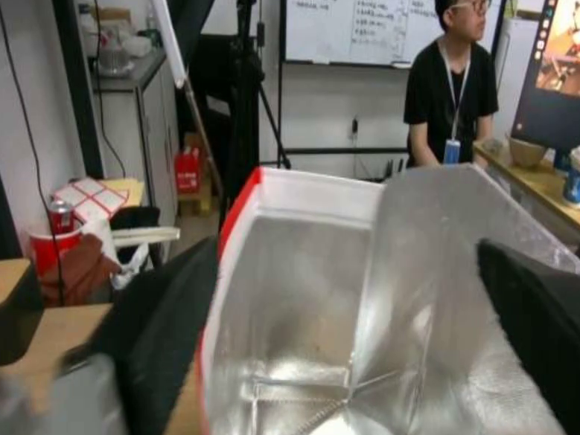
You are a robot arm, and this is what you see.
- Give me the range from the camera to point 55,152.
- About 1.11 meters
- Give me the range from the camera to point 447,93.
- About 1.73 meters
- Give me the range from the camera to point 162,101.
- About 2.09 meters
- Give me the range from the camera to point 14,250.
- About 0.75 meters
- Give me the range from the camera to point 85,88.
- About 1.14 meters
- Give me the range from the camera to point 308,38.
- About 2.32 meters
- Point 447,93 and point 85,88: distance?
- About 1.52 meters
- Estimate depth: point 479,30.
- About 1.57 meters
